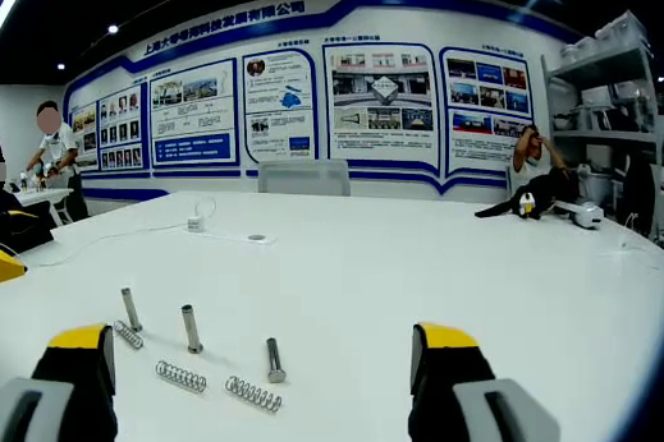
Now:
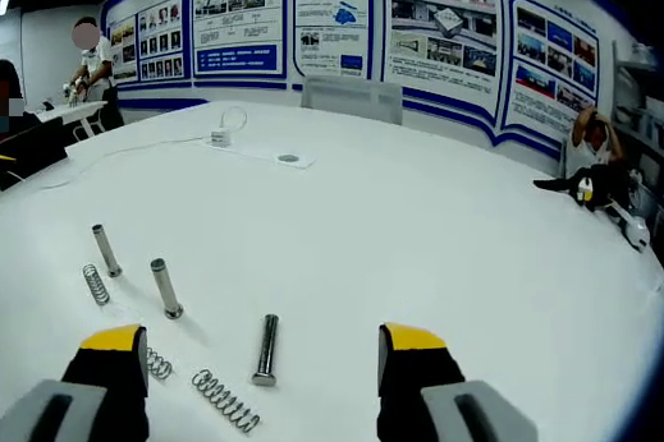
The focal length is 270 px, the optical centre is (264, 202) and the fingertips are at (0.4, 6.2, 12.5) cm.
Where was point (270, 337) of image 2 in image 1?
[275, 350]
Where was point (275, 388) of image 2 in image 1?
[287, 382]
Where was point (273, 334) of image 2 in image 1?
[275, 350]
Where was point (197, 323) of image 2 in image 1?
[217, 354]
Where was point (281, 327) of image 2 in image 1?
[280, 347]
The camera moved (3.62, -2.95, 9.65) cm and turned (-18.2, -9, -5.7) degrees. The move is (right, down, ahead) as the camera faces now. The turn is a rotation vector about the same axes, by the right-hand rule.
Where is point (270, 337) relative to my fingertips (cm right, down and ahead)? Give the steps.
Same point in image 1: (275, 350)
Lens distortion: too large to triangulate
Depth by eye ≈ 17.8 cm
Right of the camera ≈ 0.4 cm
Down from the camera ≈ 9.8 cm
From the fingertips = (right, down, depth) - fingertips = (0.4, 9.8, 17.8) - (0.4, 6.2, 12.5) = (0.0, 3.6, 5.3) cm
Between the fingers? no
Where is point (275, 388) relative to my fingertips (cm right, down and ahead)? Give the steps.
Same point in image 1: (287, 382)
Lens distortion: large, but it has little effect on this depth
Corrected for the turn = (287, 382) rotated by (18.2, 9, 5.7) degrees = (313, 282)
Shift in y = 282 - 388 = -106 px
Pixels from centre = 282 - 202 = 80 px
Depth = (focal length × move down - pixels from centre × move ahead) / shift = (270 × (-2.95) - 80 × 9.65) / (-106) = (-796.5 - 772) / (-106) = -1568.5 / (-106) = 14.8 cm
Right of the camera ≈ 0.7 cm
Down from the camera ≈ 12.4 cm
From the fingertips = (right, down, depth) - fingertips = (0.7, 12.4, 14.8) - (0.4, 6.2, 12.5) = (0.3, 6.2, 2.3) cm
Between the fingers? no
